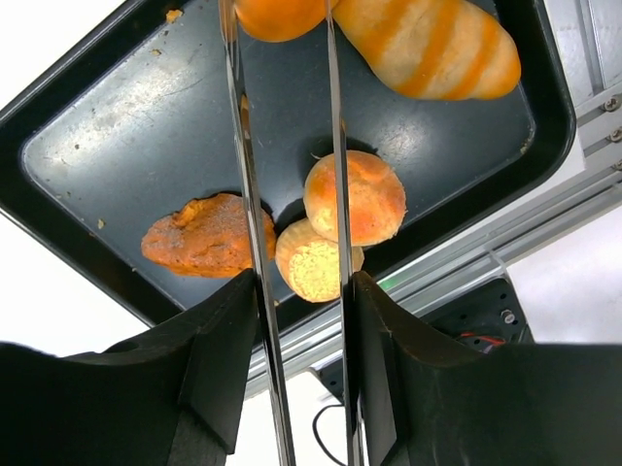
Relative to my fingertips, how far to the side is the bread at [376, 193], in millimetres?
I'd say 41 mm to the right.
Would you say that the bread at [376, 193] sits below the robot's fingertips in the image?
No.
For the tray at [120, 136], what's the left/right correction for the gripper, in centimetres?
Something like 12.4 cm to the left.
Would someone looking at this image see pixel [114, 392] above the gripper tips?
No.
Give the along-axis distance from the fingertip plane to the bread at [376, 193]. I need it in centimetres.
Looks like 9.0 cm.
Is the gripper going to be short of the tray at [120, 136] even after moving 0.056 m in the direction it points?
yes
